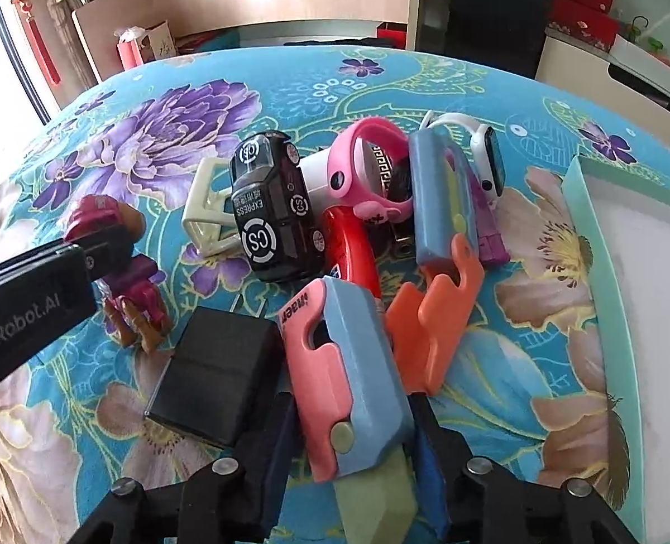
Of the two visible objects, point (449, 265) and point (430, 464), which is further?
point (449, 265)

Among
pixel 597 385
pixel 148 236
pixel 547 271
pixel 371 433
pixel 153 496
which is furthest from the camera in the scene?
pixel 148 236

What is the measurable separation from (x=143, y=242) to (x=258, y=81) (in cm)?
20.8

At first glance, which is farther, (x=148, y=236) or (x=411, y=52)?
(x=411, y=52)

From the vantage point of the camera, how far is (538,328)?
0.145m

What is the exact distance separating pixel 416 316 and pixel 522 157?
0.570 feet

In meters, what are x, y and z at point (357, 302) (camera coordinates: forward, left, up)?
(0.115, -0.007, -0.010)

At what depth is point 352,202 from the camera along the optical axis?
0.487ft

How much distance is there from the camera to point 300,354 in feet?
0.381

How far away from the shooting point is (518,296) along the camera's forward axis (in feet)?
0.512

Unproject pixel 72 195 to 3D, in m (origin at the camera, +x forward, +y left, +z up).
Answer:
(0.234, 0.233, 0.077)

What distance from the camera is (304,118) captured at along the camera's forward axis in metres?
0.249

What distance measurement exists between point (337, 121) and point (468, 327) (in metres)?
0.182

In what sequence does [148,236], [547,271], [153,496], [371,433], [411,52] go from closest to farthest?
[153,496], [371,433], [547,271], [148,236], [411,52]

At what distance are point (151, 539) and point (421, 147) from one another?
18.2 cm

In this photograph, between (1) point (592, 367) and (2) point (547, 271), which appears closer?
(1) point (592, 367)

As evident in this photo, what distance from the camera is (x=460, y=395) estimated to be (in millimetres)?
129

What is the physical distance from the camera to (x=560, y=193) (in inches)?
7.83

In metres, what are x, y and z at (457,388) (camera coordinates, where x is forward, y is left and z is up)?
(0.131, -0.051, -0.048)

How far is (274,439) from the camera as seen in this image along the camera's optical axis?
8.6 cm

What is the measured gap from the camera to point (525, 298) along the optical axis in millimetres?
155

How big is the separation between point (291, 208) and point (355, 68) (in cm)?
23.2

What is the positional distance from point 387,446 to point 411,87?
28.7cm
